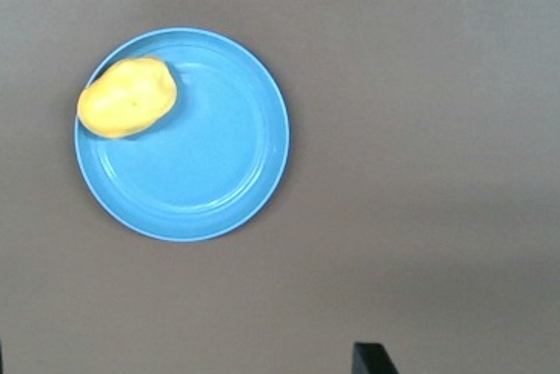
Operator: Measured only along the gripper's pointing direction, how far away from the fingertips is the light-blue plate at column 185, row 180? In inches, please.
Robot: Approx. 16.3 in
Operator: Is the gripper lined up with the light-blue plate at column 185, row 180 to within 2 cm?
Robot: Nope
